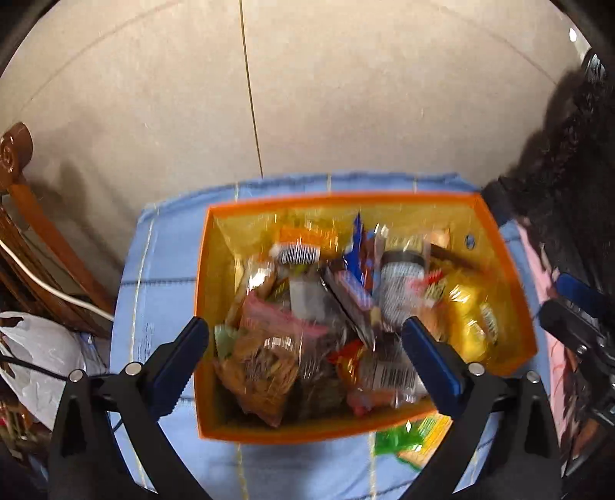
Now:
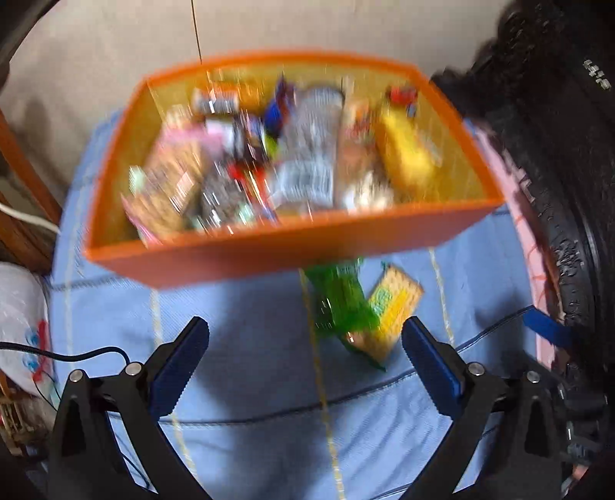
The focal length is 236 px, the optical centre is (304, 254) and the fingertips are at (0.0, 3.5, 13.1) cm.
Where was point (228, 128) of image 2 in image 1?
[314, 294]
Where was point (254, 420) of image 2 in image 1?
out of view
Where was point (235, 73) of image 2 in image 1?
[311, 212]
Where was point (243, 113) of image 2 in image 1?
[325, 271]
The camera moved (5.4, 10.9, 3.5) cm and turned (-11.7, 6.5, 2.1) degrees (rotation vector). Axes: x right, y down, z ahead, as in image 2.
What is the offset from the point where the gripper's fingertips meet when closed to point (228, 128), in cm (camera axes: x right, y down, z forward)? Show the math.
In image 1: (314, 294)
Lens distortion: too large to triangulate
Depth: about 19.0 cm
Right of the camera: about -7.1 cm
Down from the camera: about -11.8 cm
From the fingertips = (right, down, depth) - fingertips = (-7.1, -11.8, 19.0) - (0.0, 3.5, 13.1) = (-7.1, -15.3, 5.9) cm
Between the fingers? no
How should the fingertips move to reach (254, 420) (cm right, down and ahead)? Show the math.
In image 1: out of view, so can't triangulate
Depth: about 18.3 cm
Right of the camera: about -4.9 cm
Down from the camera: about 16.0 cm
From the fingertips = (right, down, depth) - fingertips = (-4.9, 16.0, 18.3) - (0.0, 3.5, 13.1) = (-4.9, 12.5, 5.2) cm
Between the fingers? no
